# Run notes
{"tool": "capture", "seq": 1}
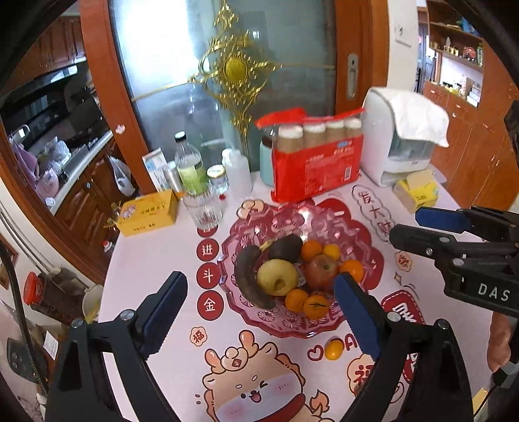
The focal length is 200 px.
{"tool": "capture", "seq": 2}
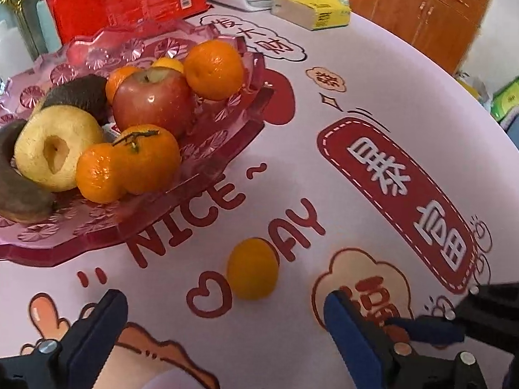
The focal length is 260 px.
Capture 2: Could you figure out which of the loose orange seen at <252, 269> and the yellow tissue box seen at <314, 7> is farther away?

The yellow tissue box lies farther out.

